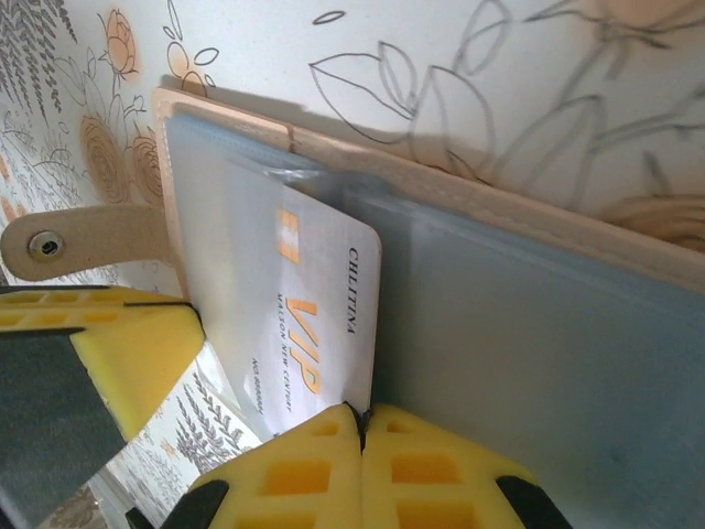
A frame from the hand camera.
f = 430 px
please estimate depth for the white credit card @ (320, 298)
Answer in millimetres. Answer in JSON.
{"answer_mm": 91}

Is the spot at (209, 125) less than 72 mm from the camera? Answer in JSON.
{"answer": false}

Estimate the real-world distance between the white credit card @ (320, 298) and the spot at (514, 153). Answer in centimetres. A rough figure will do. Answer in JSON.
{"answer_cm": 5}

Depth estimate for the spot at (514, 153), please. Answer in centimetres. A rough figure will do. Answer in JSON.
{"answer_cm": 7}

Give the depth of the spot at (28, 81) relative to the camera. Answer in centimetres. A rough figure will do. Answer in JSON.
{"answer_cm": 19}

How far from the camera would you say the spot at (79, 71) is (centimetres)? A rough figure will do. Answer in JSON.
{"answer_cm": 15}

